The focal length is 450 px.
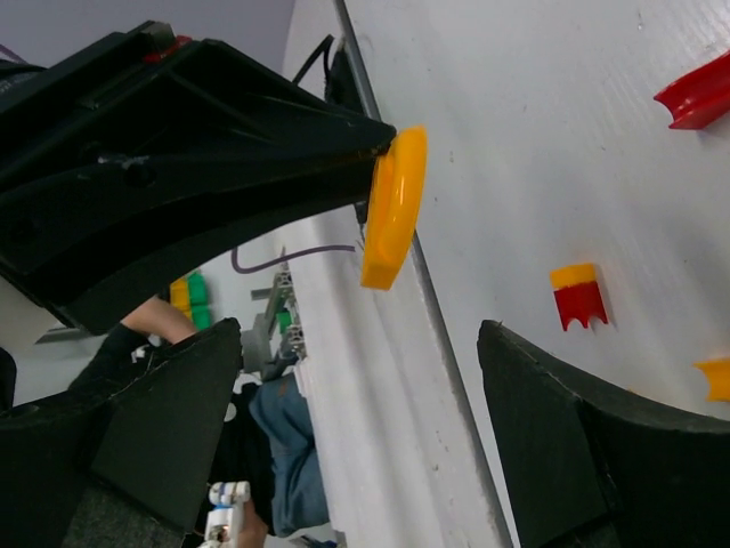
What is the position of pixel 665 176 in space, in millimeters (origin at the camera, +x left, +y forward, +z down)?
(-128, 195, -42)

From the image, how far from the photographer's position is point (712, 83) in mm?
163

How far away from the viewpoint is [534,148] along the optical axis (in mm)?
266

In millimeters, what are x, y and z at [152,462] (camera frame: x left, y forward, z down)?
(45, 89, 38)

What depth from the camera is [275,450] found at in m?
1.050

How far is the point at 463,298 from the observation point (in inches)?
13.81

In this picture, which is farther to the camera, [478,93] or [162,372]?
[478,93]

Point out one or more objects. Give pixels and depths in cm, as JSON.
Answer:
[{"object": "white table", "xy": [513, 137], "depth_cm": 28.0}, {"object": "orange half-disc", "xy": [394, 206], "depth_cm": 13.2}]

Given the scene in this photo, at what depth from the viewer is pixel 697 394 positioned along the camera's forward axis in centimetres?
19.1

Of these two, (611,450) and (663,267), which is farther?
(663,267)

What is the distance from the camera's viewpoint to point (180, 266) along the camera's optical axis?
0.521ft

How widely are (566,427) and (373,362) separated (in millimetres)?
502

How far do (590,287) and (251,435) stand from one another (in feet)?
3.417

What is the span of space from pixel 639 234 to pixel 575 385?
153 mm

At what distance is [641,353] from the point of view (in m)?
0.214

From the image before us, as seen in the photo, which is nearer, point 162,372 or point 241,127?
point 162,372

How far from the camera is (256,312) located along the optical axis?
230.8 centimetres

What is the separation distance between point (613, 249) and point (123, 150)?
217 mm
